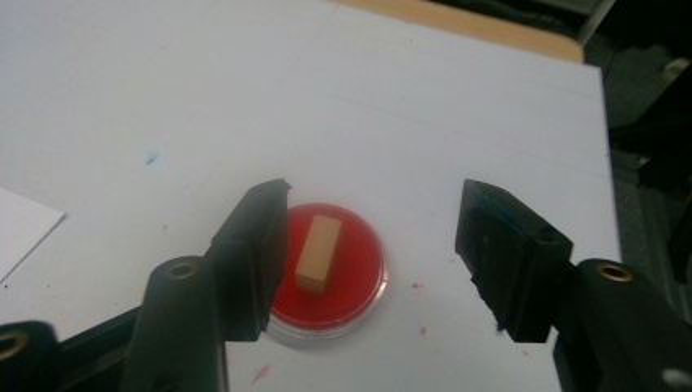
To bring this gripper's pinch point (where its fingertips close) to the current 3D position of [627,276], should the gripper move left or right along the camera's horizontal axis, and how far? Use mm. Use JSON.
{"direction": "right", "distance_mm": 44}

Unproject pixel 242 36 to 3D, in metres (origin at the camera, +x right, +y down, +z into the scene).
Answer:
(-0.101, -0.155, 0.346)

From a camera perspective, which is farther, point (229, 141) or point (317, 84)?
point (317, 84)

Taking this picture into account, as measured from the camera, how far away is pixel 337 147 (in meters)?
0.272

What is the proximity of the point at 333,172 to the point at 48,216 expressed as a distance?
18.3 cm

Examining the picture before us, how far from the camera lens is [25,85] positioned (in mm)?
283

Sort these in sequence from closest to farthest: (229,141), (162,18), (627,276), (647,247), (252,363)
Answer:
(627,276)
(252,363)
(229,141)
(162,18)
(647,247)

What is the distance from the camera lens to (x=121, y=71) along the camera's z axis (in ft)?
0.994

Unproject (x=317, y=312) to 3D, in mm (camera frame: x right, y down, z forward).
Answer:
(-14, 60, 183)

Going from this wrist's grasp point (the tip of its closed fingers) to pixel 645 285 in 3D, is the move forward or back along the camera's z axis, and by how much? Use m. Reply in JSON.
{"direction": "back", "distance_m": 0.048}

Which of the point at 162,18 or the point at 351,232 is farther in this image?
the point at 162,18

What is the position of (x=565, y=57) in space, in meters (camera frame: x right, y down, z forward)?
(0.252, -0.157, 0.402)

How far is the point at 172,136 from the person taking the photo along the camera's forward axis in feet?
0.869

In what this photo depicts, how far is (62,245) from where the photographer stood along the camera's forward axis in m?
0.209

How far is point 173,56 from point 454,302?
1.019ft

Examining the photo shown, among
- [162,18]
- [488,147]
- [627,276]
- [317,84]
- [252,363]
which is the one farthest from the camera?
[162,18]

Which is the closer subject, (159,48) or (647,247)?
(159,48)

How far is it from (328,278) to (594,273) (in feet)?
0.422

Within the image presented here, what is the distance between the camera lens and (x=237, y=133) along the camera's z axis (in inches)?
10.73

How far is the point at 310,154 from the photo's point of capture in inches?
10.49

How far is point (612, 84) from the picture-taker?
150.7 centimetres

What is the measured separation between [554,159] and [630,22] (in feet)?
6.108

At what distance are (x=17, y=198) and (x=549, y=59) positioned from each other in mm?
469

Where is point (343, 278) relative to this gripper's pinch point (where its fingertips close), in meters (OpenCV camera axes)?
(-0.010, 0.039, 0.083)

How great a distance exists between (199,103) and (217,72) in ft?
0.137

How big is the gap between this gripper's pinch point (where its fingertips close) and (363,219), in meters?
0.107

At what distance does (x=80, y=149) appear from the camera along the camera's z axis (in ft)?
0.823
